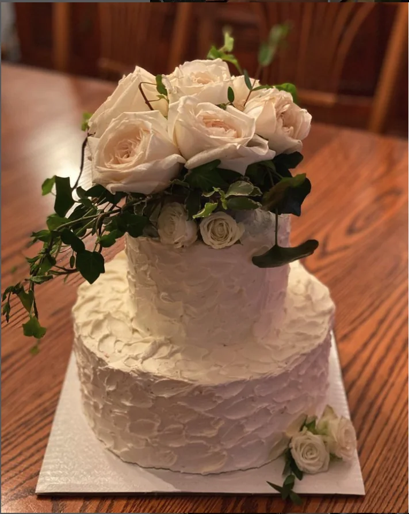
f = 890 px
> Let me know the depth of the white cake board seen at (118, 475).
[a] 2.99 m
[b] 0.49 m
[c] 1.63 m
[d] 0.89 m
d
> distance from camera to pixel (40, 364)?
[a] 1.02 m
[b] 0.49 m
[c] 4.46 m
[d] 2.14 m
a
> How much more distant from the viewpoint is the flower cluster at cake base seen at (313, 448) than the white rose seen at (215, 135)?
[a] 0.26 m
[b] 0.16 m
b
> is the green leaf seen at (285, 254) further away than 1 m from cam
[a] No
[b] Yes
a
